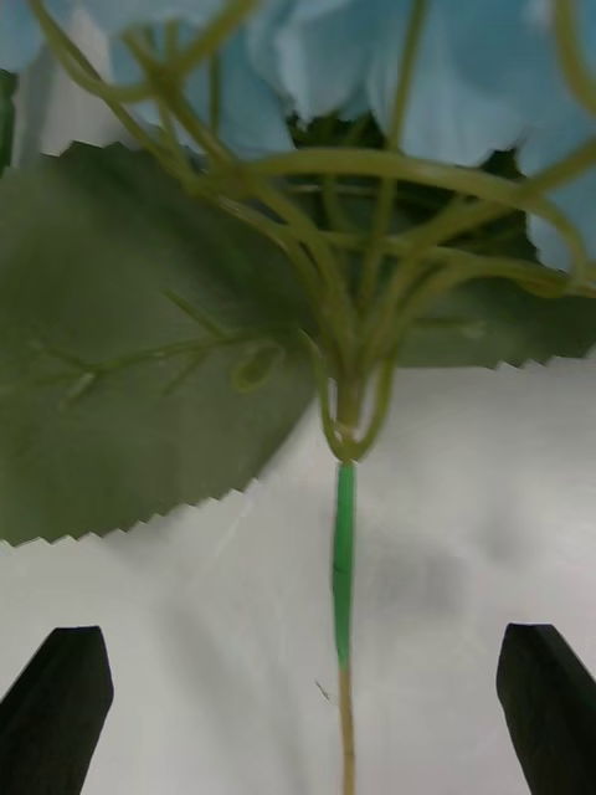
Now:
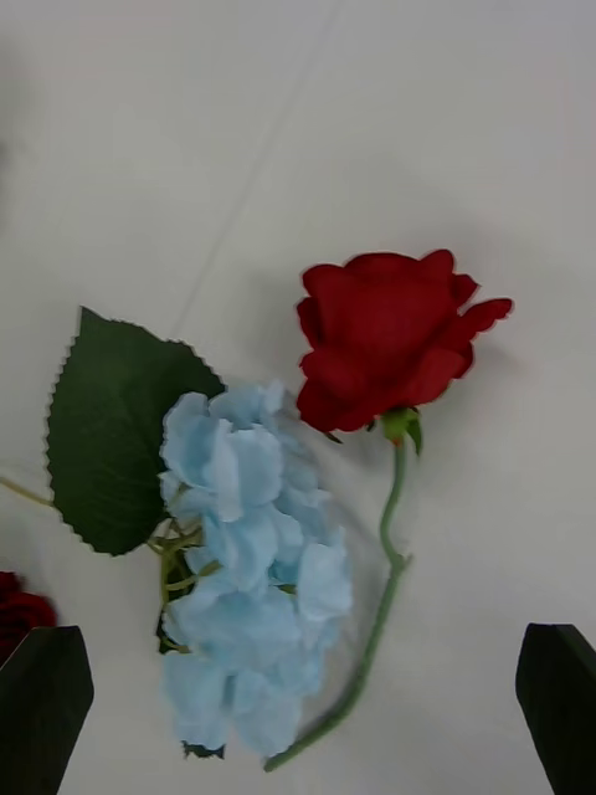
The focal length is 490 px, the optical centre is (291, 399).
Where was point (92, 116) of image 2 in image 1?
out of view
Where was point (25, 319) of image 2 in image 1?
out of view
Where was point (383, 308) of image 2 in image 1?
out of view
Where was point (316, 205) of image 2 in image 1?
out of view
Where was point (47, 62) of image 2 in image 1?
out of view
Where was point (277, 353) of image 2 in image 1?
out of view
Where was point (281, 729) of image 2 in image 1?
out of view
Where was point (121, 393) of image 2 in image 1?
out of view
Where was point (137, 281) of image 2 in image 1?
out of view
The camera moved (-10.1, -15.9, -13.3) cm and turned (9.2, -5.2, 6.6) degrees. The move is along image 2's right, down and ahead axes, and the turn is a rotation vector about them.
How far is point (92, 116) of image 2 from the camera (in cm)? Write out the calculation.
In image 1: out of view, so can't triangulate
Depth ≈ 26.6 cm
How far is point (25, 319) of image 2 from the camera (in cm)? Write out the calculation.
In image 1: out of view, so can't triangulate
Depth ≈ 29.6 cm
